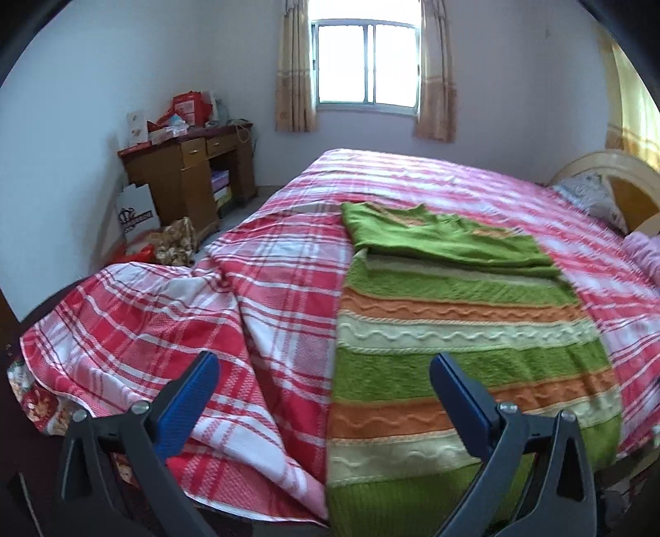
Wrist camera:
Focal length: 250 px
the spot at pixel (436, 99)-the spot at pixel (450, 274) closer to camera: the spot at pixel (450, 274)
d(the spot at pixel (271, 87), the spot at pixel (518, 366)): 253.4 centimeters
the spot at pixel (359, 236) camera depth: 34.8 centimeters
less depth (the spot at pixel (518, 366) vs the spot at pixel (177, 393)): the spot at pixel (177, 393)
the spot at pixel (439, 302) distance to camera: 27.3 centimeters
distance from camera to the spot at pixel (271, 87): 178.6 centimeters
